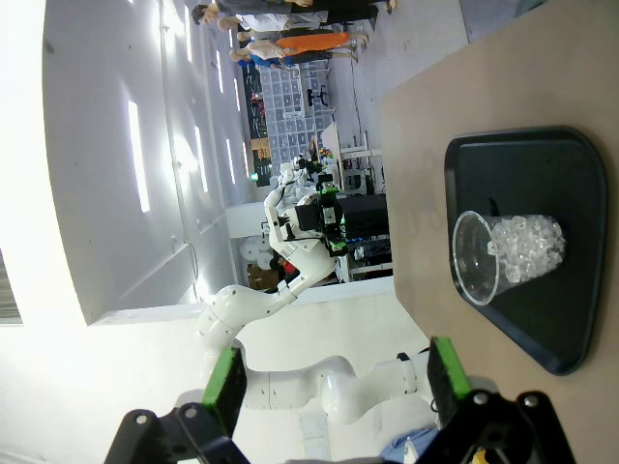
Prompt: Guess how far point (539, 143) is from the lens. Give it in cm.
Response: 30.9

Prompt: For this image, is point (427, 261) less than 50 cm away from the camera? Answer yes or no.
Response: no

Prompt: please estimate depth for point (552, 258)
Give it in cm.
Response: 28.4

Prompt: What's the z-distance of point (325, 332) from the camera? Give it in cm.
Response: 199.4

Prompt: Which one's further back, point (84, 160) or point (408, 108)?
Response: point (84, 160)

